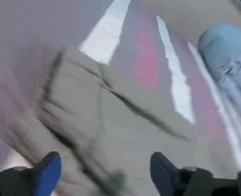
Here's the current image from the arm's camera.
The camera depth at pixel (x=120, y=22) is 60.0 centimeters.
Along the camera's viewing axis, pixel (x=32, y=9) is 34.9 centimeters out.
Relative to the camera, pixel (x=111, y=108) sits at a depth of 29.2 centimeters.
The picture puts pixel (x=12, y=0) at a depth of 32.6 centimeters.
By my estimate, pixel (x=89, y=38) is 41.2 centimeters from the camera.
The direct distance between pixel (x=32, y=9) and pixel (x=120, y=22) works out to 28.7 centimeters.
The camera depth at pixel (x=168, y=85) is 51.2 centimeters.
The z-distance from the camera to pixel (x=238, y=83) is 88.6 centimeters.
